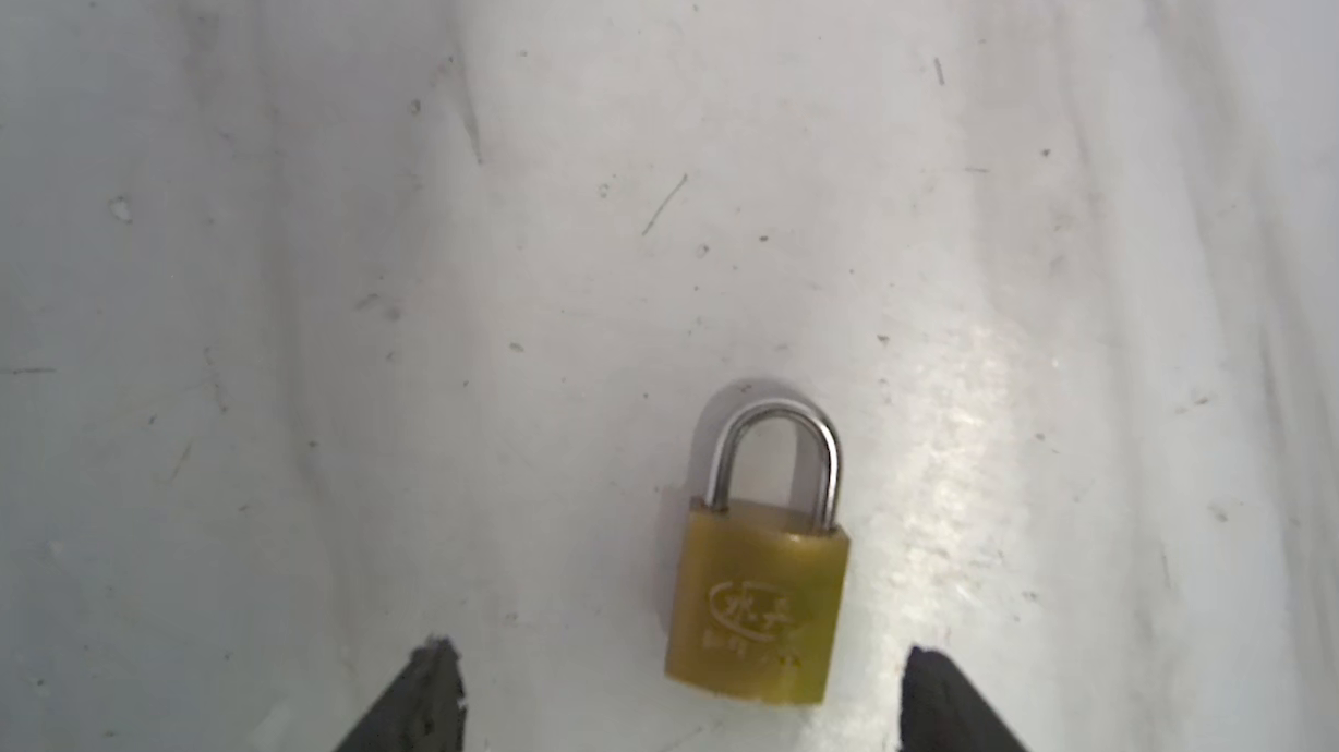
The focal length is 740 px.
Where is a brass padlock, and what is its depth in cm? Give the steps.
Position in the image: (761, 562)
Edges: (686, 534), (846, 562)
Span in the image = sqrt((846 - 686)^2 + (562 - 534)^2) = 162 px
Physical span ≈ 2.4 cm
Depth = focal length * physical span / span in the image = 740 * 2.4 / 162 = 11.0 cm
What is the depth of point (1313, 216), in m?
0.12
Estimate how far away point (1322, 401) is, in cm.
11.8
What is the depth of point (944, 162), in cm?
11.7
